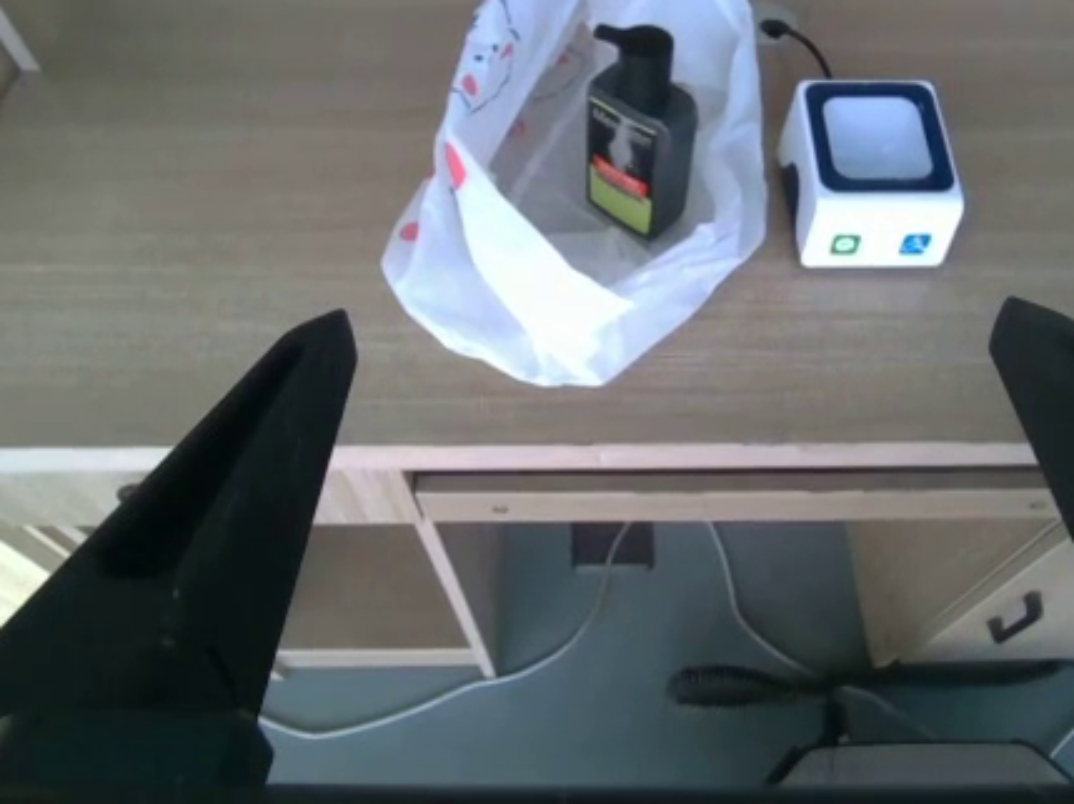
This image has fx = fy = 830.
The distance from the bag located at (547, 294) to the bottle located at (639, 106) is 0.12 metres.
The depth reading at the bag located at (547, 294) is 0.40 metres.
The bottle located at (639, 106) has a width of 0.06 metres.
